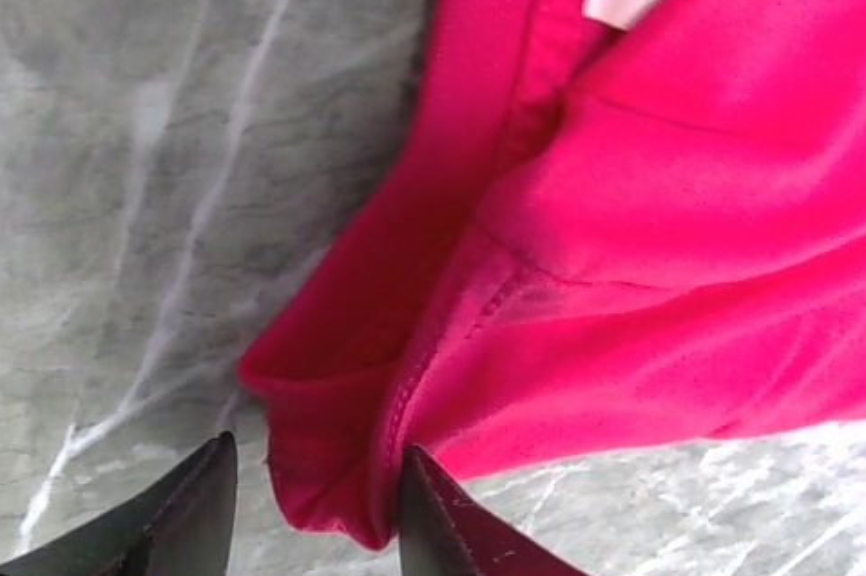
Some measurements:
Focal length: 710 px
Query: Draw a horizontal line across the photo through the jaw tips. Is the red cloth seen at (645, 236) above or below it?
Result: above
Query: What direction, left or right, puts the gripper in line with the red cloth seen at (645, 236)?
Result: right
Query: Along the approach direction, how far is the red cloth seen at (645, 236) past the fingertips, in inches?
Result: 0.8 inches
